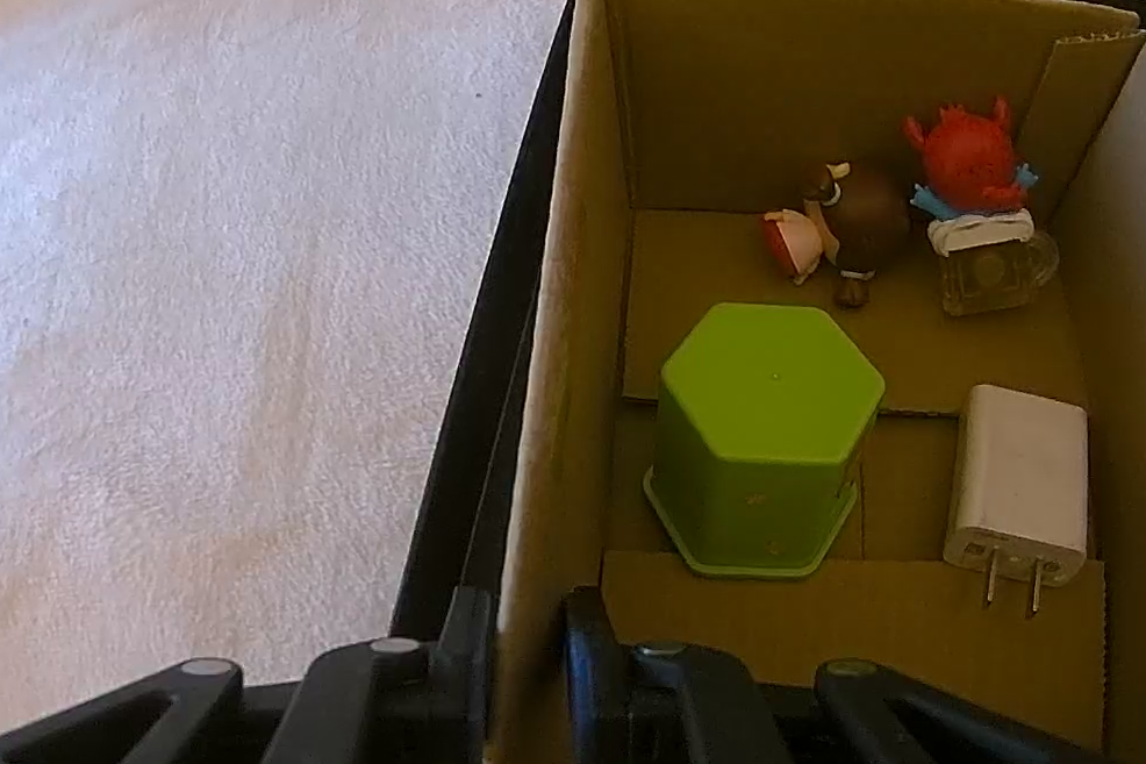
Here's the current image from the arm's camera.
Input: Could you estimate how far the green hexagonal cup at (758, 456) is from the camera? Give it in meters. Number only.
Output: 0.158
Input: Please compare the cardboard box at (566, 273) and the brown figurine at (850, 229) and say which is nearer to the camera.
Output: cardboard box
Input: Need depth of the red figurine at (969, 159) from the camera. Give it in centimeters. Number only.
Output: 18.4
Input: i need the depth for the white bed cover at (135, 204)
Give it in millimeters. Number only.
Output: 301
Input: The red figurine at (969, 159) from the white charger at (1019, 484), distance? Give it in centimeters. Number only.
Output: 7.8
